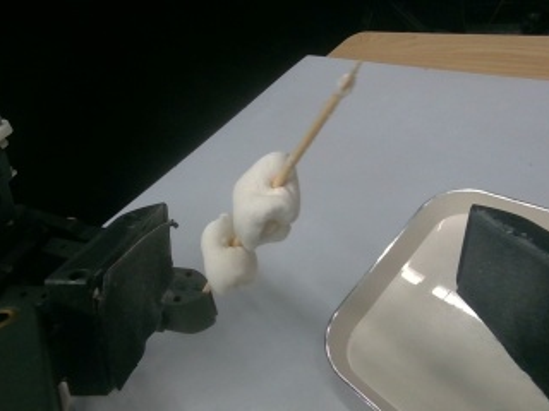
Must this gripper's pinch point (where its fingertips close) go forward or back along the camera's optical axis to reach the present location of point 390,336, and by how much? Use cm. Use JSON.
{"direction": "forward", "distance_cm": 11.1}

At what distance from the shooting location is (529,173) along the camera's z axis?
10.16 inches

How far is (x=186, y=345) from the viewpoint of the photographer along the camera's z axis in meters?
0.286

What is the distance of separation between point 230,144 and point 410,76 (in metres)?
0.221

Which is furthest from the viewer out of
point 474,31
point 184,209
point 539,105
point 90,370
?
point 474,31

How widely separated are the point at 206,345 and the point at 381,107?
282 mm

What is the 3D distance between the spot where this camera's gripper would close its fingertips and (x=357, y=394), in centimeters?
14.5

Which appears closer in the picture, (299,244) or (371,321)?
(371,321)

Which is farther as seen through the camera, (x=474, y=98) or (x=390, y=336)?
(x=474, y=98)

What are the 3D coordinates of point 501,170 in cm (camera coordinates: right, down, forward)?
(16.6, -2.6, 27.0)

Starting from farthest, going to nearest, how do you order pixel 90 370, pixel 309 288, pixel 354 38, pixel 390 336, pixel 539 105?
pixel 354 38, pixel 539 105, pixel 309 288, pixel 390 336, pixel 90 370

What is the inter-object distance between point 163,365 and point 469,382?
20.8 centimetres

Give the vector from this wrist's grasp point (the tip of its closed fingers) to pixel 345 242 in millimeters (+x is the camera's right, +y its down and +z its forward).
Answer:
(45, 22, 174)

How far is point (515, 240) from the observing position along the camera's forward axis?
0.082 metres

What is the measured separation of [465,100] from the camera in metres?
0.337

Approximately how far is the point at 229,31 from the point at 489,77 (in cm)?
78.0

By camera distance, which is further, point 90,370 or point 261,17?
point 261,17

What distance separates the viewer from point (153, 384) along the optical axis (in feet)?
0.902

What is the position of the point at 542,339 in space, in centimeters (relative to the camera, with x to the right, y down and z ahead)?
(5.5, 2.7, 7.5)

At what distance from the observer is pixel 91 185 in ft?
2.952

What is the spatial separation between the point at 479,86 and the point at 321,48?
3.010 feet

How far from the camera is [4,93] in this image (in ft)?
2.482

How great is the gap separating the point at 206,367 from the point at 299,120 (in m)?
0.283

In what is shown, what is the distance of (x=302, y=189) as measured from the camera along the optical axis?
1.149ft

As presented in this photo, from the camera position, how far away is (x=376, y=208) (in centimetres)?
29.7

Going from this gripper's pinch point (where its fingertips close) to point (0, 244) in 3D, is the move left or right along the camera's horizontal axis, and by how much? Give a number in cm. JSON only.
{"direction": "left", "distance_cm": 13.7}

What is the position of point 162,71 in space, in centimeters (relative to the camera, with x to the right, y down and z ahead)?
(-27.3, -32.7, 90.5)
